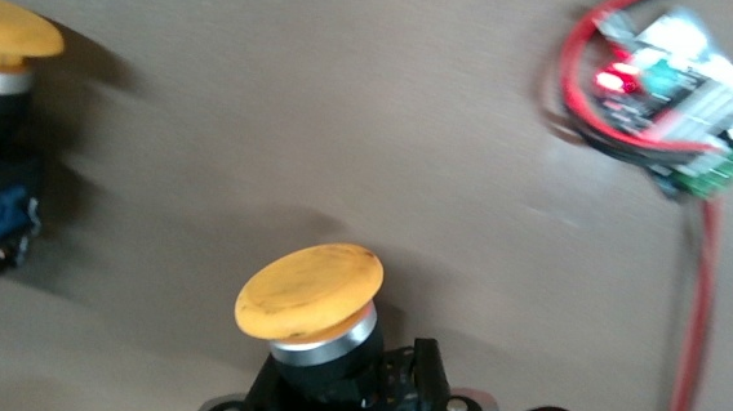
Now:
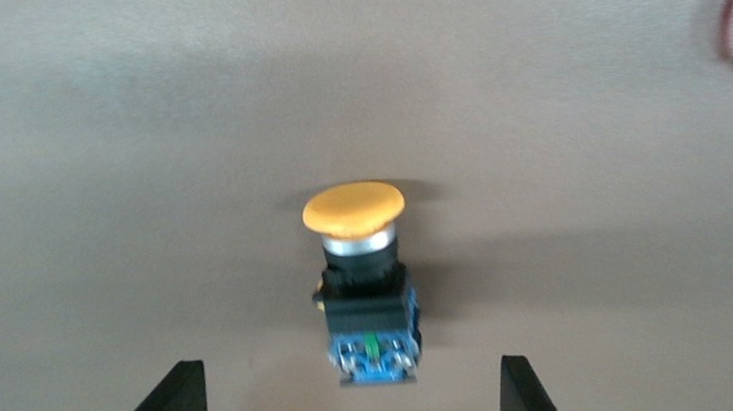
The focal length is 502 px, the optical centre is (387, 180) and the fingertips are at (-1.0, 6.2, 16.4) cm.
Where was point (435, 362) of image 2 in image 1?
[32, 310]
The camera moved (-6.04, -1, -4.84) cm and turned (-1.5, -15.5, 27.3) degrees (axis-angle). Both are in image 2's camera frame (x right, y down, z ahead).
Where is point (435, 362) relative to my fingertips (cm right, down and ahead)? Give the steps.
Match in image 1: (32, 310)
Lens distortion: small
Corrected for the turn = (32, 310) rotated by (1.5, 15.5, -27.3) degrees = (284, 383)
Shift in x = 284 - 435 = -151 px
Pixels from centre = 284 - 387 = -103 px
Depth = (focal length * move right - pixels from centre * move ahead) / shift = (502 * (-6.04) - (-103) * (-4.84)) / (-151) = (-3032.08 - 498.52) / (-151) = -3530.6 / (-151) = 23.4 cm
Right of the camera = (x - centre x) * depth / focal length = (435 - 387) * 23.4 / 502 = 2.2 cm
Down from the camera = (y - centre y) * depth / focal length = (362 - 180) * 23.4 / 502 = 8.5 cm
From the fingertips = (right, down, depth) - fingertips = (2.2, 8.5, 23.4) - (-1.0, 6.2, 16.4) = (3.2, 2.3, 7.0) cm
Between the fingers? no
